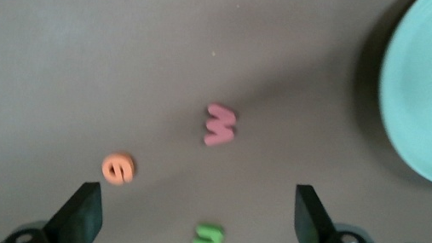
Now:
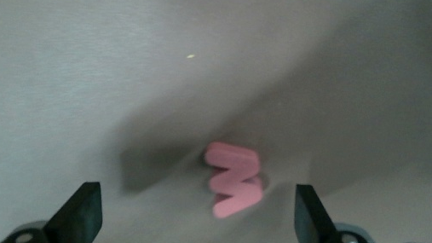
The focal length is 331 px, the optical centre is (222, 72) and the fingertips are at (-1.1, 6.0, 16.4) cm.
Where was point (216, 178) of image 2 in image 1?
[210, 122]
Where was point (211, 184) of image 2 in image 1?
[206, 125]
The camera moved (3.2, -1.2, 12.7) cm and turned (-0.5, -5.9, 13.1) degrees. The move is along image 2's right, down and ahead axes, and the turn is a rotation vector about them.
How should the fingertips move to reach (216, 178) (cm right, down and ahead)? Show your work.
Same point in image 1: (210, 122)
Lens distortion: small
With the camera's turn undone = (210, 122) rotated by (0.5, 5.9, -13.1) degrees = (255, 117)
Shift in y = 117 − 178 = -61 px
Pixels from centre = 117 − 72 = 45 px
Depth = (focal length × move down − pixels from centre × move ahead) / shift = (331 × (-1.2) − 45 × 12.7) / (-61) = (-397.2 − 571.5) / (-61) = -968.7 / (-61) = 15.9 cm
Right of the camera = (x − centre x) × depth / focal length = (216 − 222) × 15.9 / 331 = -0.3 cm
Down from the camera = (y − centre y) × depth / focal length = (178 − 72) × 15.9 / 331 = 5.1 cm
From the fingertips = (right, down, depth) − fingertips = (-0.3, 5.1, 15.9) − (-1.1, 6.0, 16.4) = (0.8, -0.9, -0.5) cm
Between the fingers? yes
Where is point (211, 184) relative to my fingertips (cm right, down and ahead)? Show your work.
Same point in image 1: (206, 125)
Lens distortion: small
With the camera's turn undone = (206, 125) rotated by (0.5, 5.9, -13.1) degrees = (252, 121)
Shift in y = 121 − 184 = -63 px
Pixels from centre = 121 − 72 = 49 px
Depth = (focal length × move down − pixels from centre × move ahead) / shift = (331 × (-1.2) − 49 × 12.7) / (-63) = (-397.2 − 622.3) / (-63) = -1019.5 / (-63) = 16.2 cm
Right of the camera = (x − centre x) × depth / focal length = (211 − 222) × 16.2 / 331 = -0.5 cm
Down from the camera = (y − centre y) × depth / focal length = (184 − 72) × 16.2 / 331 = 5.5 cm
From the fingertips = (right, down, depth) − fingertips = (-0.5, 5.5, 16.2) − (-1.1, 6.0, 16.4) = (0.6, -0.5, -0.2) cm
Between the fingers? yes
